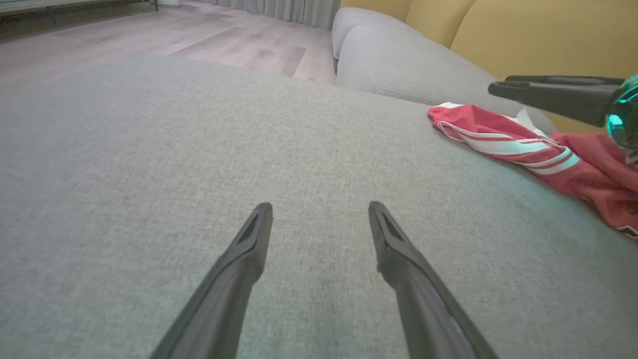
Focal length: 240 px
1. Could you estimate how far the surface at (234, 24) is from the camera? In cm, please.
233 centimeters
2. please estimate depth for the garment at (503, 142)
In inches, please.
10 inches
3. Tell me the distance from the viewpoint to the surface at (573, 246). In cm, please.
18 centimeters
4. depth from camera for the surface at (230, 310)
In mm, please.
66 millimeters
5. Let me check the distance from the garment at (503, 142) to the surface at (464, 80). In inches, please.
20 inches
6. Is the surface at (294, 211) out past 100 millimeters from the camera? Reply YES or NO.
YES
